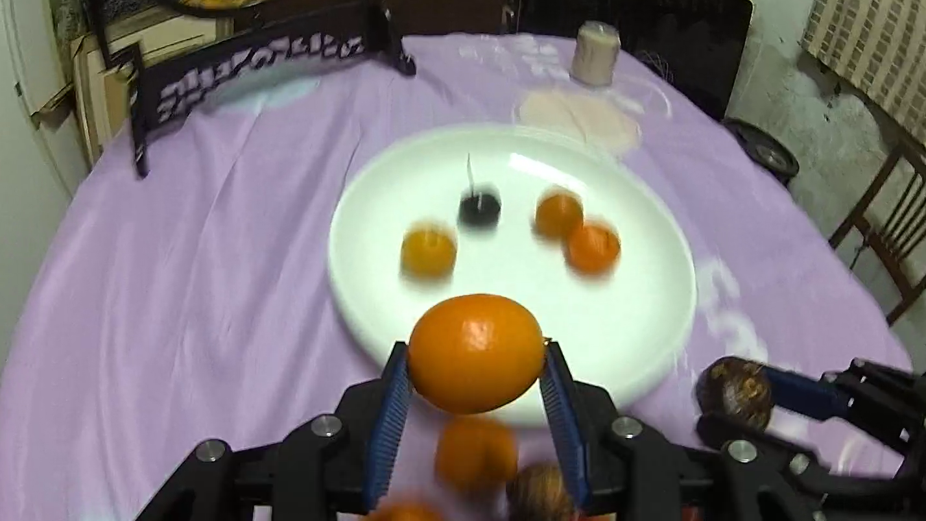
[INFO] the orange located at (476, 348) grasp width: 3.8 cm.
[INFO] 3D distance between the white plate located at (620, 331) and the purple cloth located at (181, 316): 30.5 cm.
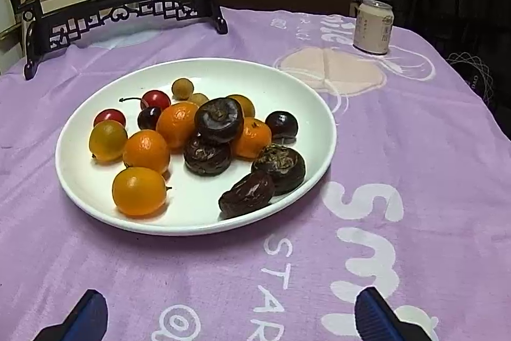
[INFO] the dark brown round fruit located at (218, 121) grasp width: 3.8 cm.
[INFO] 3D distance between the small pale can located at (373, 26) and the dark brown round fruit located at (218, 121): 38.7 cm.
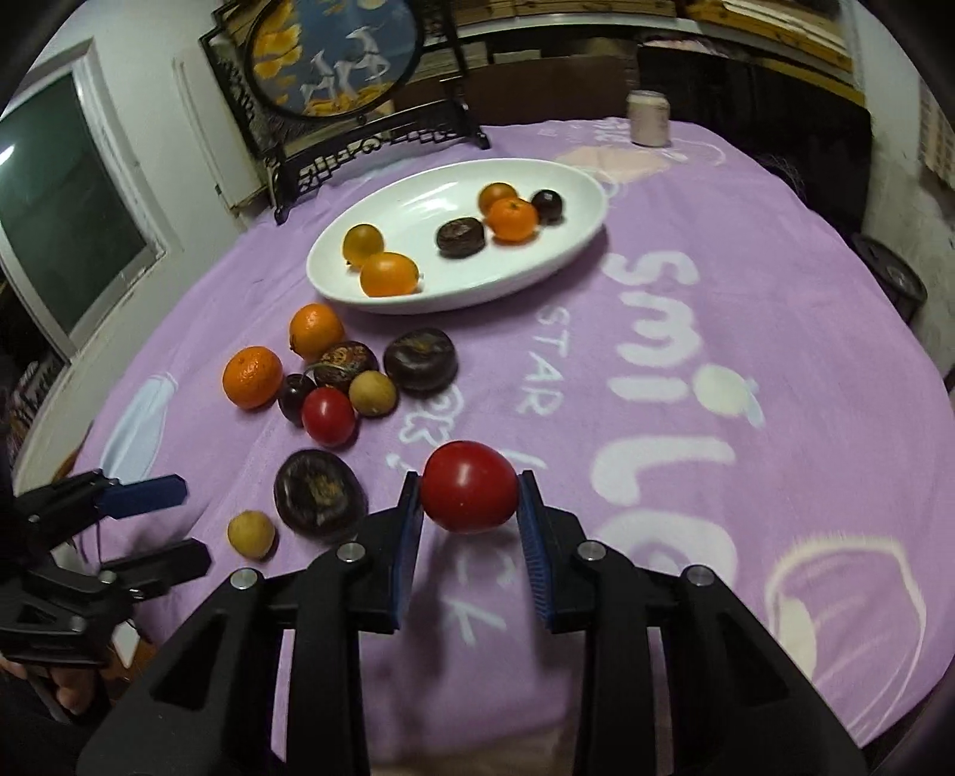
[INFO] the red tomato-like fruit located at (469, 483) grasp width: 3.0 cm.
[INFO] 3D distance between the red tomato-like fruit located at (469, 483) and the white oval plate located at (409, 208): 34.0 cm.
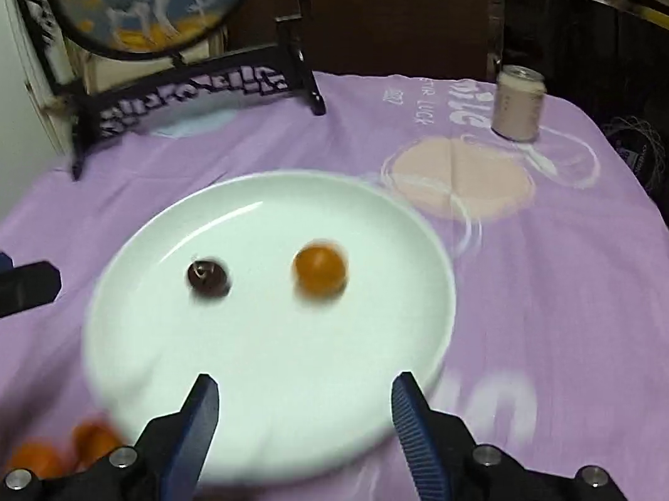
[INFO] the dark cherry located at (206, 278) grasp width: 3.2 cm.
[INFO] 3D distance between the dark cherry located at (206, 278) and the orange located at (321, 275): 8.5 cm.
